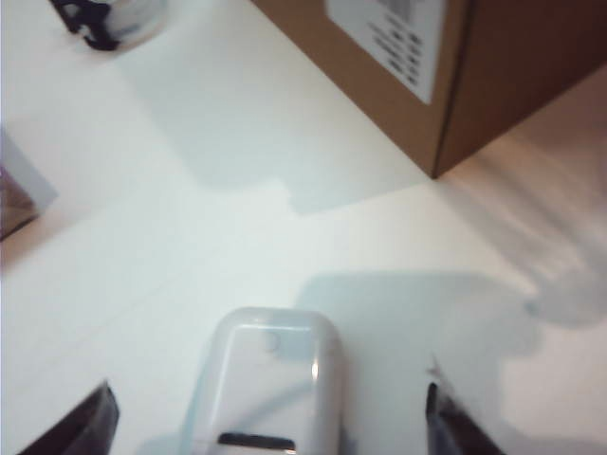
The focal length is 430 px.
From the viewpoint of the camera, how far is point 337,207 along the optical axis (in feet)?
0.57

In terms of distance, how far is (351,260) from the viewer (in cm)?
16.4

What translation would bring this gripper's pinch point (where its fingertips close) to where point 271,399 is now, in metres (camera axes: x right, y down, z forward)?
(-0.002, 0.011, 0.030)

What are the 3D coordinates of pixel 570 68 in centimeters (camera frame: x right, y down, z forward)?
(10.4, -6.4, 17.4)

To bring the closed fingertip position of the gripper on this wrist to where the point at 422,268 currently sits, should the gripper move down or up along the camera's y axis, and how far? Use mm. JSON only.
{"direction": "up", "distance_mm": 23}

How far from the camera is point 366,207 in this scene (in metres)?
0.17

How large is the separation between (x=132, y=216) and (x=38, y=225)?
0.04 meters

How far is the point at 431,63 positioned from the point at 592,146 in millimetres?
91

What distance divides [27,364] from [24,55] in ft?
0.58

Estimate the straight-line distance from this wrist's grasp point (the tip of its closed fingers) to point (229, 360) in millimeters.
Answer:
39

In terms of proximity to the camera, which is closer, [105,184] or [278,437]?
[278,437]

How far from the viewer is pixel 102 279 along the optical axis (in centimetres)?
17.2

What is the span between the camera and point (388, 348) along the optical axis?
148 millimetres

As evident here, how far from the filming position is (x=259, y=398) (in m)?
0.12

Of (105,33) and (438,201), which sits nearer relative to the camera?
(438,201)

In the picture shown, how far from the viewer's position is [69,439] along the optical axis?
0.08 metres

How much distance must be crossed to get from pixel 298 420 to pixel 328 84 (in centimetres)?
14.8

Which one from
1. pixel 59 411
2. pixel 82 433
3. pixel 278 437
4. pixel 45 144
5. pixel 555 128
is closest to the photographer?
pixel 82 433

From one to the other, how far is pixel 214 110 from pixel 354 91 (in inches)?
2.65

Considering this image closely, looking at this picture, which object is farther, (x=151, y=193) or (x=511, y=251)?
(x=151, y=193)

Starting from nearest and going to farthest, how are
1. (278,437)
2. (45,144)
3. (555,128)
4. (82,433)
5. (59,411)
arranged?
(82,433)
(278,437)
(59,411)
(555,128)
(45,144)

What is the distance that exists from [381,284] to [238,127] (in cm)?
9.9

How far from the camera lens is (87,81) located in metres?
0.23

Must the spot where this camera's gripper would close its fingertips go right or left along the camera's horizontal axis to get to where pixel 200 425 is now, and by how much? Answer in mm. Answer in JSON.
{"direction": "left", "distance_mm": 23}

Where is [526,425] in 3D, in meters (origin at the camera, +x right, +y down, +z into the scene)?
(0.066, 0.061, 0.134)

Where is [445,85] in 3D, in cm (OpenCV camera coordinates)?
(4.1, -4.4, 13.3)

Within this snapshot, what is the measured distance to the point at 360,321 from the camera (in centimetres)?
15.3
